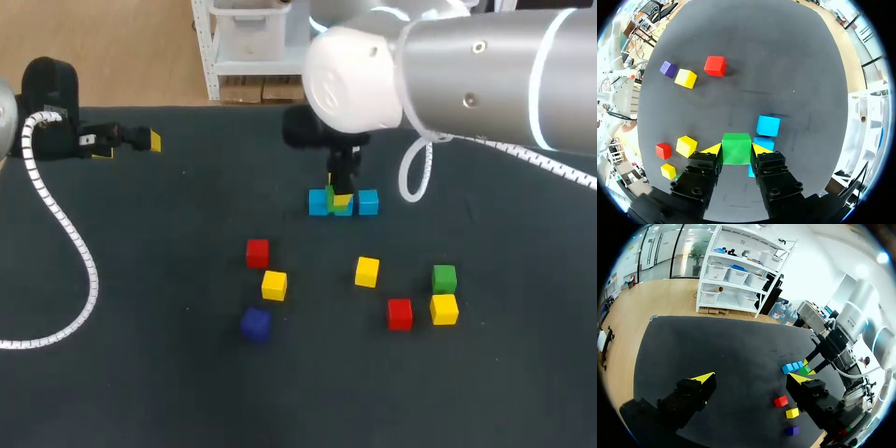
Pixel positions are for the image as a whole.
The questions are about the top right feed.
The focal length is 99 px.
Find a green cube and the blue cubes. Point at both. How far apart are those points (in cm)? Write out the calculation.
Green cube: pixel (736, 148), depth ≈ 9.3 cm
Blue cubes: pixel (768, 126), depth ≈ 14.6 cm
Offset across the image ≈ 4.8 cm
Depth offset = 14.6 − 9.3 = 5.3 cm
Distance = √(offset across the image² + depth offset²) = √(4.8² + 5.3²) = 7.2 cm
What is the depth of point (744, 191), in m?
0.17
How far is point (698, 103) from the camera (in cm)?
18.4
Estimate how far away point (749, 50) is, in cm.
18.2
